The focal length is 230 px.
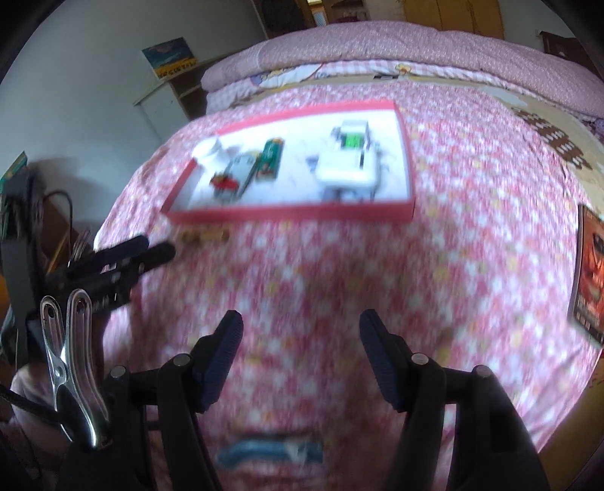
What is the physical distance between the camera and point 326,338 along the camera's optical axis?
0.522 ft

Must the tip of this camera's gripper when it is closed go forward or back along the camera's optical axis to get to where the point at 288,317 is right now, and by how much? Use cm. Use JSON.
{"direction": "forward", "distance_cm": 4.5}

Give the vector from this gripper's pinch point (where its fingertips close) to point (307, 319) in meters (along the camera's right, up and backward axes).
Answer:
(0.003, -0.012, -0.041)

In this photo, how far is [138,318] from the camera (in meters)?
0.217

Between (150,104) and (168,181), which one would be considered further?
(150,104)

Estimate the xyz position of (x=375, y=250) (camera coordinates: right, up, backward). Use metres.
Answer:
(0.059, 0.003, -0.179)

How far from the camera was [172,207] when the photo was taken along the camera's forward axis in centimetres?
26.6

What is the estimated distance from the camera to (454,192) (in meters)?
0.180

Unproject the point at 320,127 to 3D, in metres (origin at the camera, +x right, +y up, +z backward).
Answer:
(0.025, 0.172, -0.282)

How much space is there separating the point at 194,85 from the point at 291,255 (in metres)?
1.591

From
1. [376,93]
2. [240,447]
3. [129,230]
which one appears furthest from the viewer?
[376,93]

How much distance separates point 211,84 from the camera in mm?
704

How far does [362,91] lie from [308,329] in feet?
1.568

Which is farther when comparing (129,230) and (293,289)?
(129,230)

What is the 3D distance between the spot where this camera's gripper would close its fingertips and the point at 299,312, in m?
0.046

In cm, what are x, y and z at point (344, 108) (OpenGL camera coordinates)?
(5.4, 19.0, -25.6)

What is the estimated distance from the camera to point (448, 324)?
0.437 ft

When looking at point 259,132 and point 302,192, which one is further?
point 259,132

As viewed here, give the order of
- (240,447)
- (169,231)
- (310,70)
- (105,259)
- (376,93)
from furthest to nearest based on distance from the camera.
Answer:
1. (310,70)
2. (376,93)
3. (169,231)
4. (105,259)
5. (240,447)

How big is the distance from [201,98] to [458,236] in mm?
1638

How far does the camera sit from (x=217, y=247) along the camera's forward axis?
231mm

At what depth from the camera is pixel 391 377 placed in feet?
0.229

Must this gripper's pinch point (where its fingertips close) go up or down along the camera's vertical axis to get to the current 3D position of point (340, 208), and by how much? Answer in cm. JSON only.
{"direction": "up", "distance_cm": 7.3}

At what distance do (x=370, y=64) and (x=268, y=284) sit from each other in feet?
2.446

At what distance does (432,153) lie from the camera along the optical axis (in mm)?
211

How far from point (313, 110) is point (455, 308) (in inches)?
11.15

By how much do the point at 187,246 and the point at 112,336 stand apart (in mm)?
173
